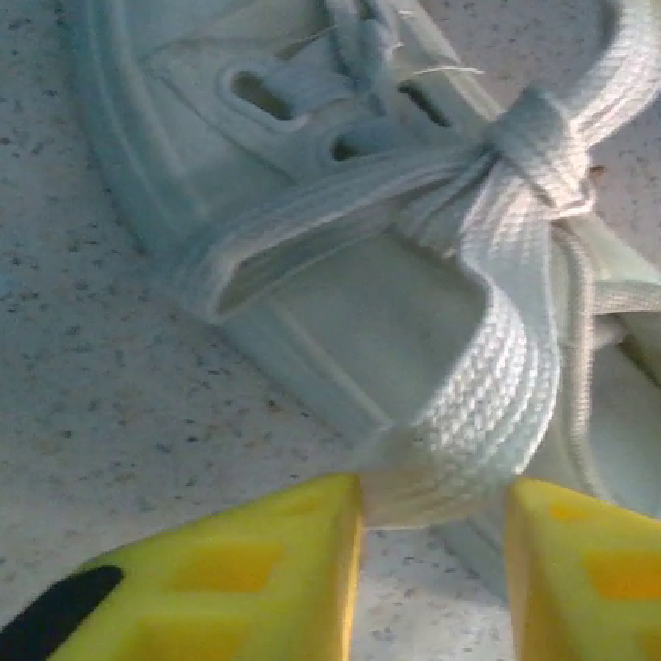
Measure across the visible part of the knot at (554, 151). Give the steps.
Physical size ≈ 1.2 cm
Endpoints: (527, 180), (575, 130)
Size in the image = √((575 − 527)² + (180 − 130)²) = 69 px
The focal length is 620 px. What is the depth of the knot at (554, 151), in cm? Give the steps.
Distance from the camera = focal length × physical size ÷ size in the image = 620 × 1.2 ÷ 69 = 10.8 cm
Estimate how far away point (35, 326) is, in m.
0.161
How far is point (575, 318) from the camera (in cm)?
11.3
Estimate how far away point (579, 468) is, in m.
0.118
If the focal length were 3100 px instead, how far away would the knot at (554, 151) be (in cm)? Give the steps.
Distance from the camera = focal length × physical size ÷ size in the image = 3100 × 1.2 ÷ 69 = 53.9 cm
